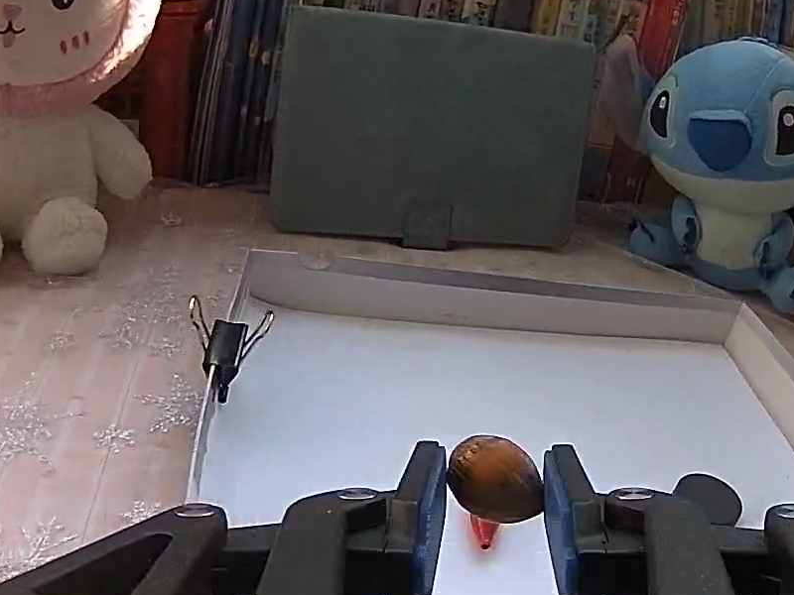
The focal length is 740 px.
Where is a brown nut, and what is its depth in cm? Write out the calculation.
Location: (493, 477)
Opposite edges: (495, 436), (495, 522)
Size in pixels = 522 − 436 = 86 px
Actual size ≈ 1.8 cm
Distance = focal length × actual size ÷ size in pixels = 740 × 1.8 ÷ 86 = 15.5 cm
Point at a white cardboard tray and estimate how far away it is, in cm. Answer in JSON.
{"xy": [327, 391], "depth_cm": 33.6}
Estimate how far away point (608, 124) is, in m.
0.618
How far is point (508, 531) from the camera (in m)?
0.286
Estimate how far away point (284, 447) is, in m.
0.296
